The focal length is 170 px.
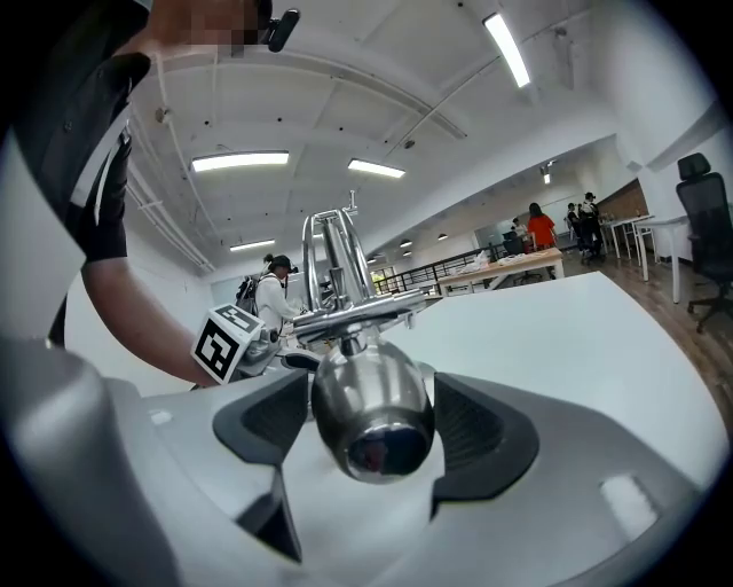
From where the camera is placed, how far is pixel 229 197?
2937mm

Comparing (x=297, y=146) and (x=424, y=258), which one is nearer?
(x=297, y=146)

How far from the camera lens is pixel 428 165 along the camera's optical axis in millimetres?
3610

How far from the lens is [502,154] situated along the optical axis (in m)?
2.308

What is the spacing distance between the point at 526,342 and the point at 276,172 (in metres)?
4.259

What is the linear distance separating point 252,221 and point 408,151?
14.935ft

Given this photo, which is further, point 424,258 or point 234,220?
point 424,258

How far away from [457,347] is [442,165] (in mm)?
4516

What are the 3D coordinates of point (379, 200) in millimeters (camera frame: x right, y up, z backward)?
(211, 2904, -5239)

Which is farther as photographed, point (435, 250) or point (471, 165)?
point (435, 250)

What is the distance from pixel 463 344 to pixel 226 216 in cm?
544.7

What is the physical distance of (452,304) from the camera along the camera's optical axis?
2.047ft

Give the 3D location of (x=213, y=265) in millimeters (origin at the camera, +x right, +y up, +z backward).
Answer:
(-4971, 743, -4214)

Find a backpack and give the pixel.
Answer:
[246,294]

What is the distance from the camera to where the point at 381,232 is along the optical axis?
5609 mm

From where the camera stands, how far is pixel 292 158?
2.657 metres

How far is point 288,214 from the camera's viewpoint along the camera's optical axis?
465.1 centimetres

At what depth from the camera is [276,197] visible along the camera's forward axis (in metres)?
3.704
